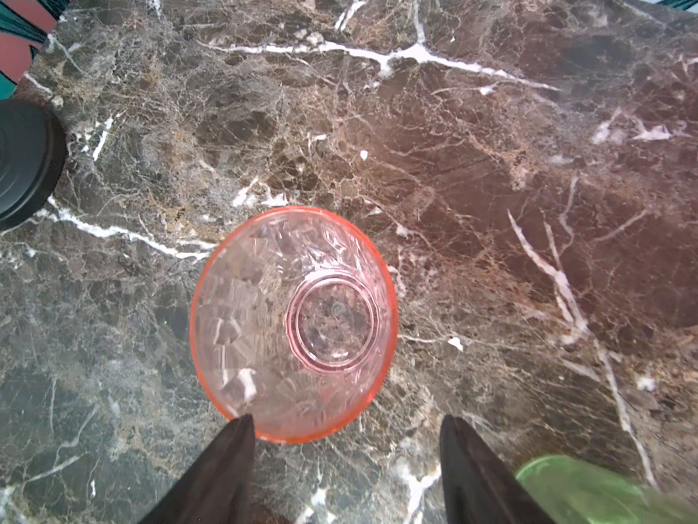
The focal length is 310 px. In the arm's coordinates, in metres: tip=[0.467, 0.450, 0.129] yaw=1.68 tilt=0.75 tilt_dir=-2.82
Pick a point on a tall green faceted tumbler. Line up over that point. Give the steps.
Tall green faceted tumbler: at (581, 494)
Where the gripper would land: (349, 422)
Offset right in the image ≈ 0.110 m
Offset up in the image ≈ -0.048 m
Image right, in the arm's axes = (cos(yaw), sin(yaw)) = (cos(1.68), sin(1.68)) = (-0.109, 0.994)
Image up, in the arm's axes = (-sin(yaw), cos(yaw)) = (-0.994, -0.109)
Move = offset right × image right + offset up × image up = 0.110 × (-0.109, 0.994) + (-0.048) × (-0.994, -0.109) = (0.036, 0.115) m
Target = tip + move = (0.467, 0.450) + (0.036, 0.115) = (0.503, 0.565) m
Distance to move = √(0.036² + 0.115²) = 0.121 m
Already lined up (within 0.02 m)? 0.121 ≥ 0.02, so no
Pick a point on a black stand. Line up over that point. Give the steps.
Black stand: at (5, 153)
Where the gripper would land: (349, 422)
Offset right in the image ≈ -0.304 m
Offset up in the image ≈ 0.176 m
Image right, in the arm's axes = (cos(yaw), sin(yaw)) = (cos(1.68), sin(1.68)) = (-0.109, 0.994)
Image up, in the arm's axes = (-sin(yaw), cos(yaw)) = (-0.994, -0.109)
Move = offset right × image right + offset up × image up = -0.304 × (-0.109, 0.994) + 0.176 × (-0.994, -0.109) = (-0.142, -0.321) m
Target = tip + move = (0.467, 0.450) + (-0.142, -0.321) = (0.325, 0.129) m
Distance to move = √((-0.142)² + (-0.321)²) = 0.351 m
Already lined up (within 0.02 m)? 0.351 ≥ 0.02, so no
